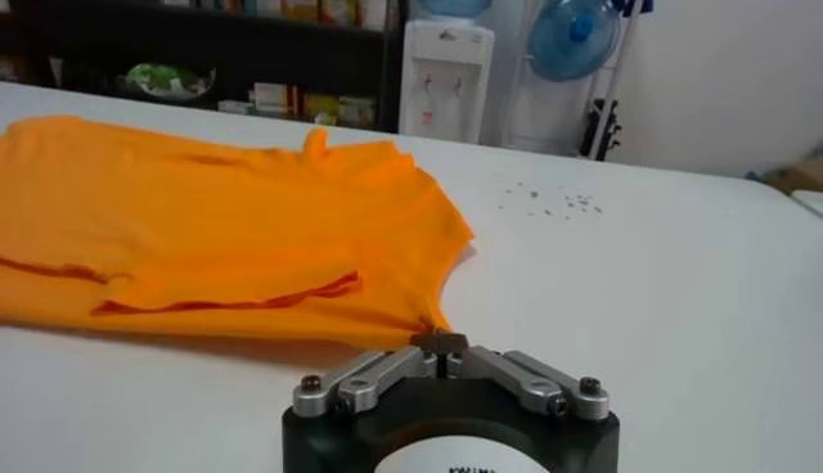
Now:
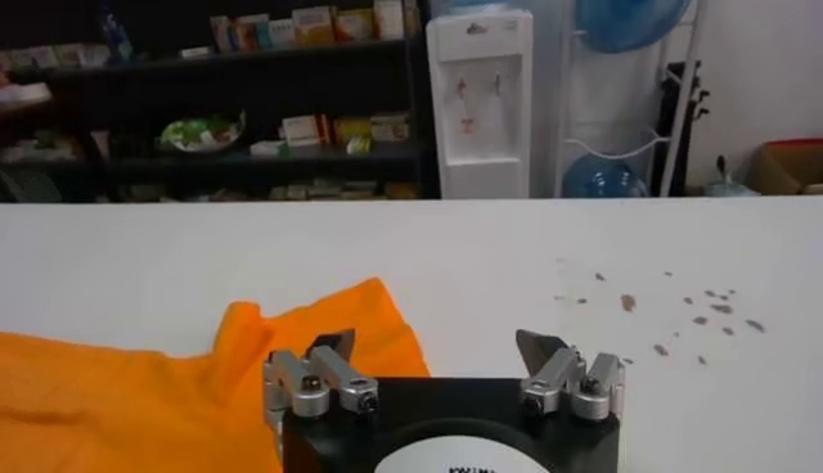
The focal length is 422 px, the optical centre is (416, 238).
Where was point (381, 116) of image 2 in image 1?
[349, 97]
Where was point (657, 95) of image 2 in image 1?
[583, 124]
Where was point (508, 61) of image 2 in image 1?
[470, 68]
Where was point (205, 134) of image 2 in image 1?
[174, 81]
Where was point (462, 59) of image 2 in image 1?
[432, 59]
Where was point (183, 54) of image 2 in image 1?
[163, 1]
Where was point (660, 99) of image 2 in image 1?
[585, 127]
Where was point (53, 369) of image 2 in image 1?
[158, 181]
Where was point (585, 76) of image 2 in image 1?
[529, 97]
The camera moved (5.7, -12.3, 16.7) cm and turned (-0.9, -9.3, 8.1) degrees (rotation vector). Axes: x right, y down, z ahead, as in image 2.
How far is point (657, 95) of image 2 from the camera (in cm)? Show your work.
In image 1: (583, 124)
Lens distortion: small
Corrected for the turn = (583, 124) rotated by (0.9, 9.3, -8.1) degrees = (649, 78)
Parallax in y = 78 − 95 = -17 px
Pixels from centre = 78 − 238 = -160 px
Depth = (focal length × move down − pixels from centre × move ahead) ÷ parallax = (422 × (-12.3) − (-160) × 16.7) ÷ (-17) = (-5190.6 − (-2672)) ÷ (-17) = -2518.6 ÷ (-17) = 148.2 cm
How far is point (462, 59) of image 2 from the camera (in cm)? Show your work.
In image 1: (432, 59)
Lens distortion: small
Corrected for the turn = (432, 59) rotated by (0.9, 9.3, -8.1) degrees = (475, 43)
Parallax in y = 43 − 59 = -16 px
Pixels from centre = 43 − 238 = -195 px
Depth = (focal length × move down − pixels from centre × move ahead) ÷ parallax = (422 × (-12.3) − (-195) × 16.7) ÷ (-16) = (-5190.6 − (-3256.5)) ÷ (-16) = -1934.1 ÷ (-16) = 120.9 cm
